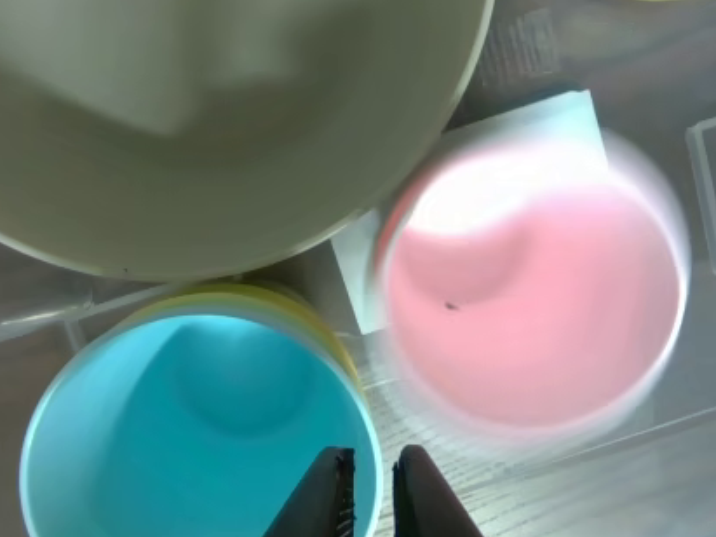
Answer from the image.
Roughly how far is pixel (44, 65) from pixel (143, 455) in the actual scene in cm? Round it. 13 centimeters
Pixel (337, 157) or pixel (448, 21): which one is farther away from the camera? pixel (337, 157)
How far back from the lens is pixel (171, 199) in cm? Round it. 19 centimeters
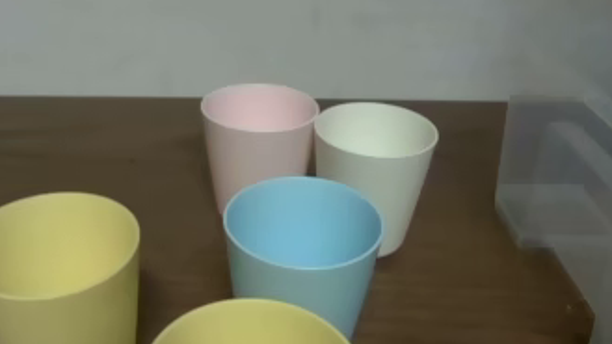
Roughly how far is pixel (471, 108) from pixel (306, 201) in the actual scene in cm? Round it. 36 centimeters
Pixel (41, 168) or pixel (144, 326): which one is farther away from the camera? pixel (41, 168)
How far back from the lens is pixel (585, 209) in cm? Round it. 35 centimeters
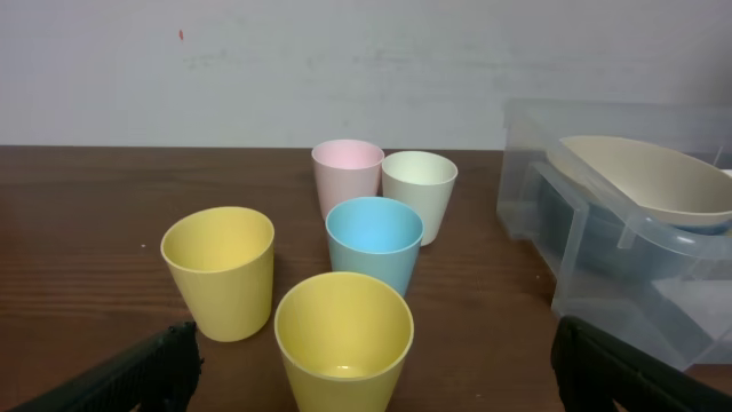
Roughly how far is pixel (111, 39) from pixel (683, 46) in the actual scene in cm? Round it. 82 centimeters
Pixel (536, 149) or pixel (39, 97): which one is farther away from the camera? pixel (39, 97)
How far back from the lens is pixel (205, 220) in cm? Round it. 28 centimeters
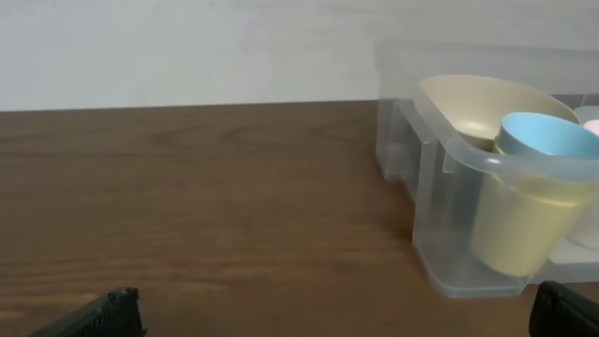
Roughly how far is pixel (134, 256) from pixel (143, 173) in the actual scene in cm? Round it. 13 centimeters
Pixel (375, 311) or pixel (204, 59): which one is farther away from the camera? pixel (204, 59)
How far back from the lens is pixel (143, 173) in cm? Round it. 45 centimeters
